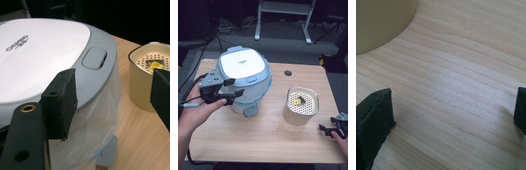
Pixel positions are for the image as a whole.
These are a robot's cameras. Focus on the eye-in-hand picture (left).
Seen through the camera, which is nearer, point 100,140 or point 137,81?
point 100,140

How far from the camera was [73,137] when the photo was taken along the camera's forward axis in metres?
0.147

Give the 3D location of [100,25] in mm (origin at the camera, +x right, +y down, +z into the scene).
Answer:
(167, -638, 1649)

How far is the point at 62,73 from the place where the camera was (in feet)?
0.335

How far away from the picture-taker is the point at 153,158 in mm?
317

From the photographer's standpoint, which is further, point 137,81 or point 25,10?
point 25,10

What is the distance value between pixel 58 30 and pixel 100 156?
0.243 m

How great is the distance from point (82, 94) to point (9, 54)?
101 millimetres

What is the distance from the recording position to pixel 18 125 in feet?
0.218

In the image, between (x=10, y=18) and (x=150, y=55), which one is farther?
(x=10, y=18)

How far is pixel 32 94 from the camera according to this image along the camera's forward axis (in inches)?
4.91

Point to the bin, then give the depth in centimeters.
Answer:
(17, 60), 17.1 centimeters

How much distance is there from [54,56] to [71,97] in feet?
0.283

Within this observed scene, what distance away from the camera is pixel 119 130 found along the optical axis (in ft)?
1.226

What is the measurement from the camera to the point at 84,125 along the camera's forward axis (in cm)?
14.7

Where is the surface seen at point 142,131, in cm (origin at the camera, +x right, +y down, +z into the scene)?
(14.0, 11.6, 36.3)

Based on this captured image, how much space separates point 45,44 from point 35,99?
95 mm

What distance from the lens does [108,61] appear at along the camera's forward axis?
0.538 feet
